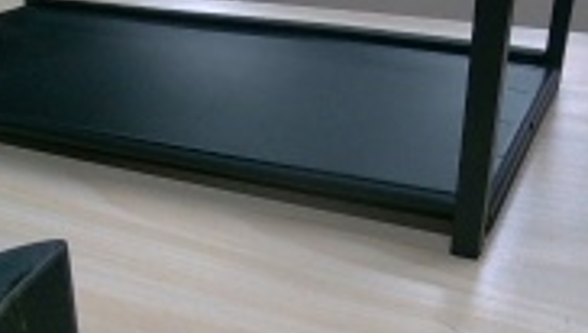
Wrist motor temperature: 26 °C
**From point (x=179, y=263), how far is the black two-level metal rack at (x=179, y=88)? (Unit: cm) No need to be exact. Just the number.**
20

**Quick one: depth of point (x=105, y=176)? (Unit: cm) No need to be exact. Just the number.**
37

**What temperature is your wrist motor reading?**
26 °C

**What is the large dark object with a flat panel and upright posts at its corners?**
It looks like a black rack or shelf frame, only partly in view.

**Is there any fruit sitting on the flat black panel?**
No, there isn't.

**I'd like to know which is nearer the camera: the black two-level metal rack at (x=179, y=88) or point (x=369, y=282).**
point (x=369, y=282)

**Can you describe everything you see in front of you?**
A black rack-like frame with a flat, empty panel and upright posts stands on a pale surface with a wood-grain look. Part of a dark object, probably one of your gripper's fingers, shows at the lower left. A strip of grey background is visible at the upper right.

